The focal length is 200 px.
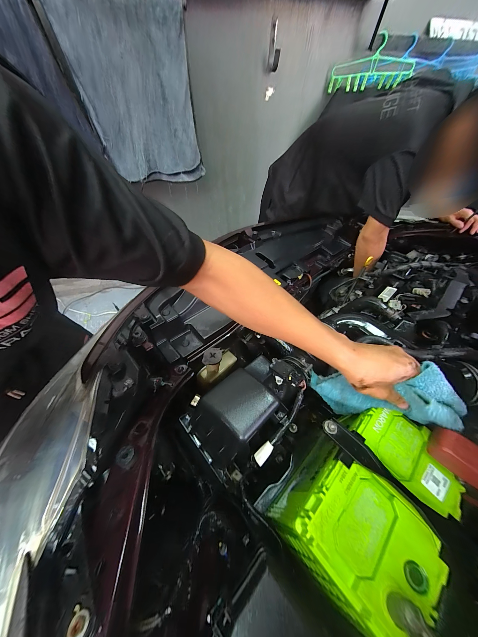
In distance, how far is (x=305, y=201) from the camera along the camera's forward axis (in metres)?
0.86

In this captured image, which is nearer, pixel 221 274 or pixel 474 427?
pixel 221 274

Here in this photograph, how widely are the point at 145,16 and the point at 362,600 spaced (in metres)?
1.41

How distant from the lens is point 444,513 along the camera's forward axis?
9.34 inches

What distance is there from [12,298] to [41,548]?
0.26 metres

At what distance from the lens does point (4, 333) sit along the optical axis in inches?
7.46

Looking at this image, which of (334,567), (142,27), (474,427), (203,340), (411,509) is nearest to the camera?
(334,567)

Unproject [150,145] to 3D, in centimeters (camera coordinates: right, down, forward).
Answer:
(-39.3, -77.2, 91.2)

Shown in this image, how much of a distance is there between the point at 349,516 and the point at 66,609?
0.28 m

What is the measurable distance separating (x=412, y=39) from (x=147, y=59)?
1284 mm

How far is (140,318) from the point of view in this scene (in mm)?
432

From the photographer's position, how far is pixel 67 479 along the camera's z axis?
0.820 ft

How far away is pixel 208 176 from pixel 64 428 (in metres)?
1.66

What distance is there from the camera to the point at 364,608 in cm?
19.5

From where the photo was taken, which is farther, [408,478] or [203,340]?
[203,340]

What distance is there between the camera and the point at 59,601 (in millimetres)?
181

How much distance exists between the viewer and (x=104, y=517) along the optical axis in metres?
0.24

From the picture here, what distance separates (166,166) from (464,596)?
56.72 inches

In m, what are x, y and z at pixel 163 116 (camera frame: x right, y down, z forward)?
(-0.304, -0.817, 0.828)

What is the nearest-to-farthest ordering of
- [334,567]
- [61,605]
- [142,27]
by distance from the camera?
1. [61,605]
2. [334,567]
3. [142,27]

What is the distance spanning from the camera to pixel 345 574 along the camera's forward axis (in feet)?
0.68

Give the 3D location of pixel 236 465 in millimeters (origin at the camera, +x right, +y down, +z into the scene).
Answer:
(-3, 244, 338)

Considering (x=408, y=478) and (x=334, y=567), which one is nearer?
(x=334, y=567)
